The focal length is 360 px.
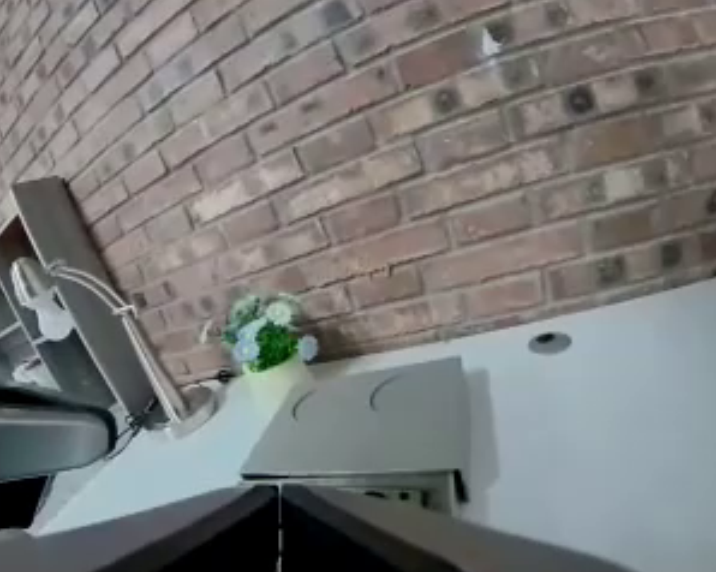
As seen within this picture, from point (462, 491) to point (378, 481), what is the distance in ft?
0.254

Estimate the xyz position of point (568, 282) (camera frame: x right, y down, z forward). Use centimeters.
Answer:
(31.7, -0.8, 53.3)

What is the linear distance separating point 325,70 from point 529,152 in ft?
1.008

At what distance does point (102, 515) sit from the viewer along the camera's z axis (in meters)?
0.390

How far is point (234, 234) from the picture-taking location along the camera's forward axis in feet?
2.041

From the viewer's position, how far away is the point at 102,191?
0.646 metres

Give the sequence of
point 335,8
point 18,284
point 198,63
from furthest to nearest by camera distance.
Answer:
point 198,63
point 335,8
point 18,284

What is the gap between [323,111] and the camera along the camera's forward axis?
0.519m

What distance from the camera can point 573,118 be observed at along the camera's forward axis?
457mm

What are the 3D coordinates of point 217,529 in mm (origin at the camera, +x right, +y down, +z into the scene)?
(-30, 56, 68)

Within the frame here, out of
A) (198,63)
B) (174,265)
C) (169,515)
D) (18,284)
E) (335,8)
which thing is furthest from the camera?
(174,265)

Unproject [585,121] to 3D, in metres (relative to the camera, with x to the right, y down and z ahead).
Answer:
(0.312, -0.220, 0.454)

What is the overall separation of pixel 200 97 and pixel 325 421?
54.8cm

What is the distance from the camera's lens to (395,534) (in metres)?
0.072

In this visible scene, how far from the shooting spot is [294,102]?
20.51 inches

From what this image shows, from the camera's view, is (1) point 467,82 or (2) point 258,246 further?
(2) point 258,246

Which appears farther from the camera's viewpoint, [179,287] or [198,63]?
[179,287]

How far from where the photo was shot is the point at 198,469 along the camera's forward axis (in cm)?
45.8

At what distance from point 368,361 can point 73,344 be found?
2.633ft

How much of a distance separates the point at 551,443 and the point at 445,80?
1.501 ft

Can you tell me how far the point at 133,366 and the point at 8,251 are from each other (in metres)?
0.474

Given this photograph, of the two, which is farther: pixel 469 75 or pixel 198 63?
pixel 198 63

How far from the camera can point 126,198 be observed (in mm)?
641
